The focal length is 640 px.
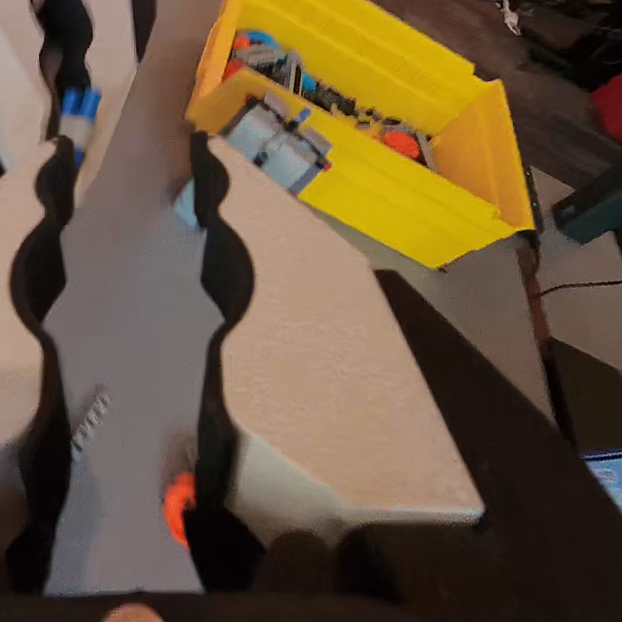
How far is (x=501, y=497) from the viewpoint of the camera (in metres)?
0.076

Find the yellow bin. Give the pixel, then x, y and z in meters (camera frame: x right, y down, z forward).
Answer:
[414,187], at (0.073, -0.109, 0.562)

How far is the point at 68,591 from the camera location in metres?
0.341

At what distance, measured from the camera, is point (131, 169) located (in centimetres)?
48.7

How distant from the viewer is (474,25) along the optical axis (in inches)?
118.11

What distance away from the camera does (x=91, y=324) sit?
40.9 cm
